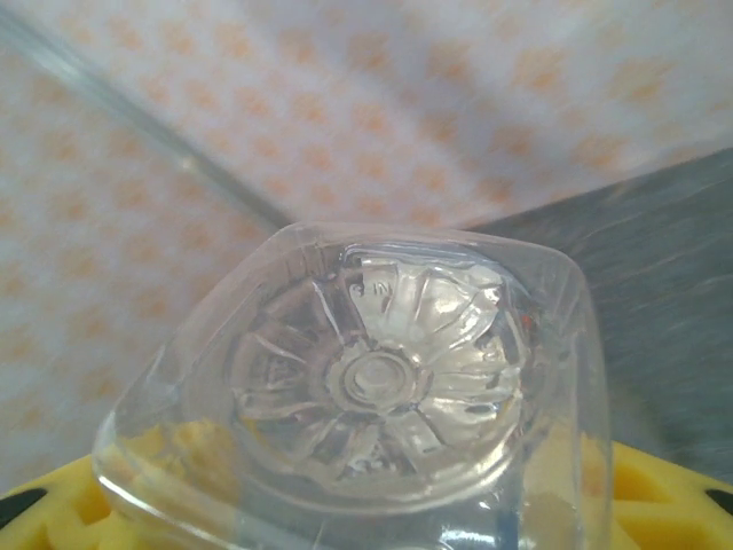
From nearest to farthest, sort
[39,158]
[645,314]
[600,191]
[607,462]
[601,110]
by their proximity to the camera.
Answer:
[607,462], [645,314], [601,110], [600,191], [39,158]

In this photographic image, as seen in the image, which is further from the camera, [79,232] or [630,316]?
[79,232]

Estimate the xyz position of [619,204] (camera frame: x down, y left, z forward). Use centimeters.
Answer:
(-7.3, -27.2, 48.7)

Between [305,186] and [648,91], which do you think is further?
[305,186]

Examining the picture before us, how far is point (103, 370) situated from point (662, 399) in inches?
28.48

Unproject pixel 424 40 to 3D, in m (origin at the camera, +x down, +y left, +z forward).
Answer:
(-0.245, -0.057, 0.473)

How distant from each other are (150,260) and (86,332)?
0.148m

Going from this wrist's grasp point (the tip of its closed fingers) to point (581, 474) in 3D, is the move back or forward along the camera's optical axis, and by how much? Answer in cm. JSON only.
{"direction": "back", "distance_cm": 2.3}

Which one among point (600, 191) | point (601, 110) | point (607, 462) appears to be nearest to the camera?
point (607, 462)

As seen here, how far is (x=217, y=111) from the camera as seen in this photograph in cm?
70.2

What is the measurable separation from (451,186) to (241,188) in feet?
1.373

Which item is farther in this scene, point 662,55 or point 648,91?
point 648,91

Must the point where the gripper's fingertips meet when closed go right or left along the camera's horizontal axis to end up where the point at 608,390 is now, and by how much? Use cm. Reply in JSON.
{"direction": "right", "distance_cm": 20.3}

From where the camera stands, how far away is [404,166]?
2.122 ft

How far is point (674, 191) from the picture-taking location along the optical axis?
0.443 meters

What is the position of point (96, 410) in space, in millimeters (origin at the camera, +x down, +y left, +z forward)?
(210, 412, 667)

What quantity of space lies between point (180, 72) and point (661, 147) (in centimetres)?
63.9

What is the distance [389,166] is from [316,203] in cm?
20.5

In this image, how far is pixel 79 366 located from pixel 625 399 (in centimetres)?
71.3

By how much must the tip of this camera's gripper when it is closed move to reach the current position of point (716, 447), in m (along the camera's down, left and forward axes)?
(0.086, -0.236, 0.211)

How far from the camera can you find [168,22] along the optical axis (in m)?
0.583

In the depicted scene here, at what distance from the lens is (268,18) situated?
52.2 centimetres

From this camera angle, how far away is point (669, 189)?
449 mm

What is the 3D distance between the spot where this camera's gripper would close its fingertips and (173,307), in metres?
0.747

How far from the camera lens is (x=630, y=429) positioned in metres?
0.351

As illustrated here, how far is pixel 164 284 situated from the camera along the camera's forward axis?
2.484 feet

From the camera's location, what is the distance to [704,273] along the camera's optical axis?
376mm
